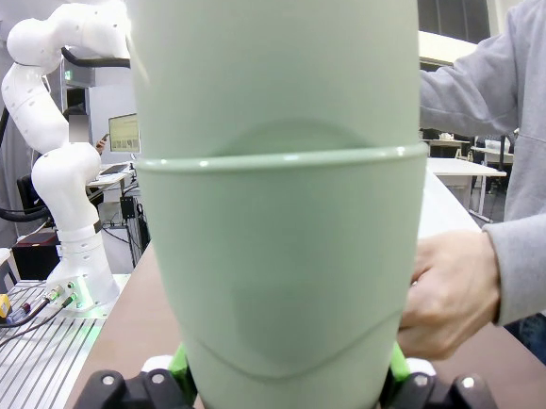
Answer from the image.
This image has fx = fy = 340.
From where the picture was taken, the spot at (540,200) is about 41.8 centimetres away.
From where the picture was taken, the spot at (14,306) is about 71.1 centimetres away.
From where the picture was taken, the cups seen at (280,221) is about 5.7 centimetres away.
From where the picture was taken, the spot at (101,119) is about 550.6 centimetres away.
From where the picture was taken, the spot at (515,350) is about 35.1 centimetres away.
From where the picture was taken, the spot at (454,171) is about 184.1 centimetres away.
